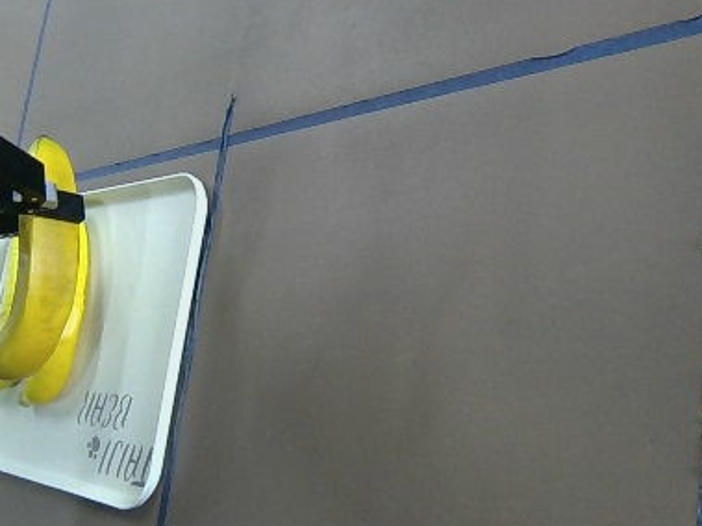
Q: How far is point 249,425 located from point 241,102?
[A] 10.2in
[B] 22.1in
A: [A]
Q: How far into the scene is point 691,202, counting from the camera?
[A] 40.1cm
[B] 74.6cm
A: [A]
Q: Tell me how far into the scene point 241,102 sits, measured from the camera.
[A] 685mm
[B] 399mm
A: [A]
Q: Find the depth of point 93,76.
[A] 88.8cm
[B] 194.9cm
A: [A]
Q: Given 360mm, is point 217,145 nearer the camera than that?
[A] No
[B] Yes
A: [A]
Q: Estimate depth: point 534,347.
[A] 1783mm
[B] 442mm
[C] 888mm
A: [B]
